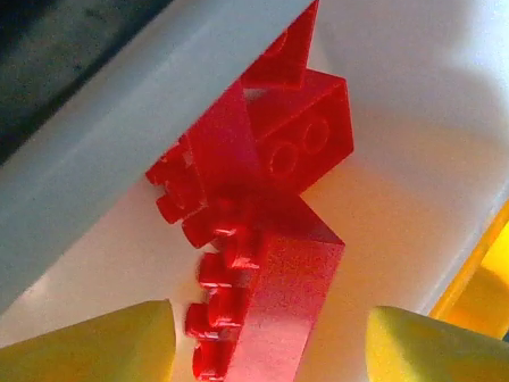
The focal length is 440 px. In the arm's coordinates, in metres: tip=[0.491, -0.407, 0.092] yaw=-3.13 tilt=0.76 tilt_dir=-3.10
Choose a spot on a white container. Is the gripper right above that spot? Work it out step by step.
White container: at (445, 97)
Going straight down, the gripper lands at: (241, 304)
Gap right in the image ≈ 0.092 m
Gap up in the image ≈ 0.028 m
Image right, in the arm's axes = (cos(yaw), sin(yaw)) = (cos(-3.13), sin(-3.13)) = (-1.000, -0.012)
Image up, in the arm's axes = (-sin(yaw), cos(yaw)) = (0.012, -1.000)
Move = gap right · image right + gap up · image up = 0.092 · (-1.000, -0.012) + 0.028 · (0.012, -1.000) = (-0.092, -0.029) m
Goal = tip + move = (0.491, -0.407) + (-0.092, -0.029) = (0.399, -0.436) m
Length of the move = √((-0.092)² + (-0.029)²) = 0.096 m
Lined up (within 0.02 m)? 0.096 ≥ 0.02, so no
